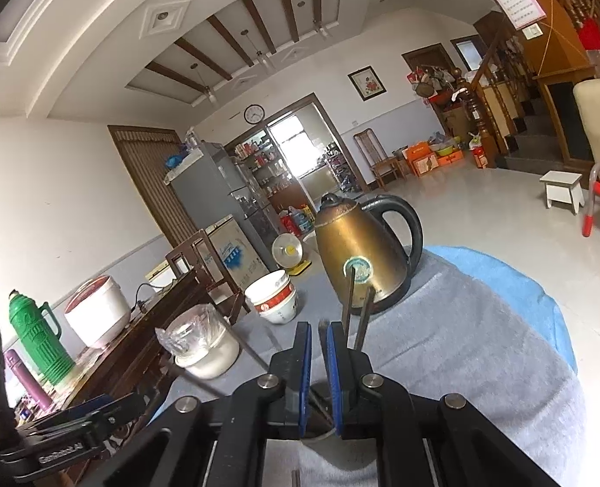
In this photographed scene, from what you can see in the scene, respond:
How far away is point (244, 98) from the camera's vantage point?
163.46 inches

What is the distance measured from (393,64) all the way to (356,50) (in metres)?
0.702

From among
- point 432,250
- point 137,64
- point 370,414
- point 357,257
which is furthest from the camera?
point 137,64

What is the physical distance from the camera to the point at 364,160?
439.2 centimetres

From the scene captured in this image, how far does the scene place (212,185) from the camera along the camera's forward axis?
113.62 inches

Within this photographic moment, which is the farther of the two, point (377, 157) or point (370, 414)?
point (377, 157)

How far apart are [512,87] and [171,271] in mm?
3880

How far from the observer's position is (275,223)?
3.894 metres

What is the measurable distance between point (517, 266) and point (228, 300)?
1720 millimetres

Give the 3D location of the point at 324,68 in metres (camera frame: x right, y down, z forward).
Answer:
(0.369, -3.061, 3.915)

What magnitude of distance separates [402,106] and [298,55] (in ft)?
6.507

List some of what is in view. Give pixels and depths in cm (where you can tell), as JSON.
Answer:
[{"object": "cup", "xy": [318, 430], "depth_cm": 20.2}, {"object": "thin chopstick", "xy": [323, 327]}]

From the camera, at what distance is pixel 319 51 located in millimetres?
3793

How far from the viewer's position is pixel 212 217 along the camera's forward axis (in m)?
2.996

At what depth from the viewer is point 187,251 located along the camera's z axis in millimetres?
1708

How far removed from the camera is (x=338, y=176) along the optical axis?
15.483 ft

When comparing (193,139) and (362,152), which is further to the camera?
(362,152)

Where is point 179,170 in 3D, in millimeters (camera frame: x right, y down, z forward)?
(-1432, -869, 2850)
